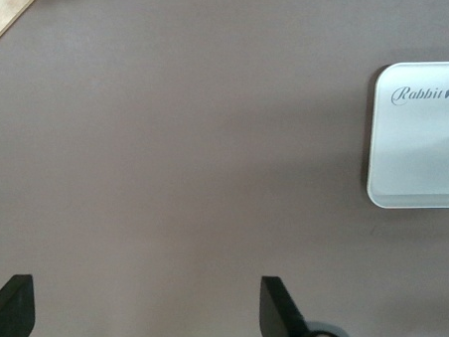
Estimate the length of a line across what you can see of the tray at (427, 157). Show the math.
Real span: about 22.3 cm
Edges: (426, 63), (426, 207)
Span in the image = 207 - 63 = 144 px
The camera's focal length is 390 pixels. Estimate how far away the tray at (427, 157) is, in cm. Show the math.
Depth = focal length * real span / span in the image = 390 * 22.3 / 144 = 60.4 cm
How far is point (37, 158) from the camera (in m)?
0.608
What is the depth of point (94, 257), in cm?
63.9
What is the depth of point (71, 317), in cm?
66.3
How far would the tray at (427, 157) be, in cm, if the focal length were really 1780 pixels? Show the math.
Depth = focal length * real span / span in the image = 1780 * 22.3 / 144 = 275.7 cm
